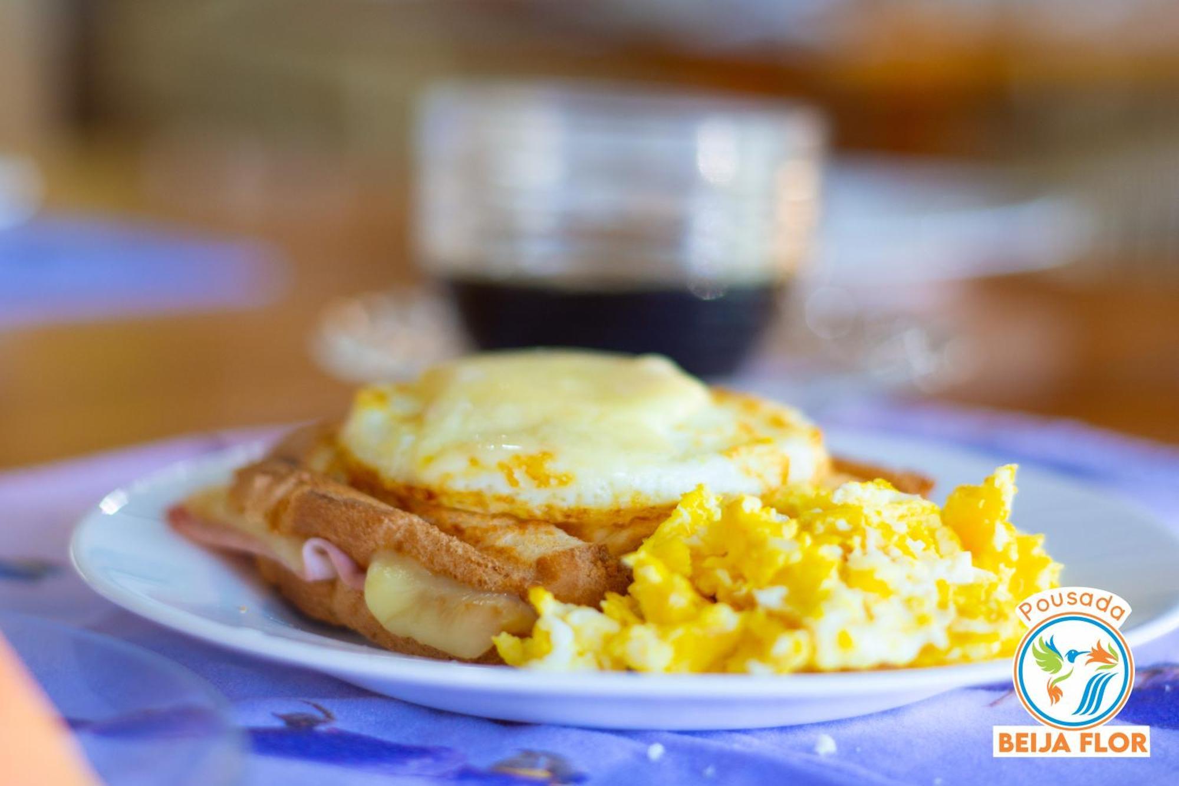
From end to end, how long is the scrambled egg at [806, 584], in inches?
That's around 3.4 inches.
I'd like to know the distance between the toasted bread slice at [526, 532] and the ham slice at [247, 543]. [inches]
Approximately 2.2 inches.
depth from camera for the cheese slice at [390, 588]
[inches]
Somewhere near 12.6 inches.
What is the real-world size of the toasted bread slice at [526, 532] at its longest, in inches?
4.3 inches end to end.
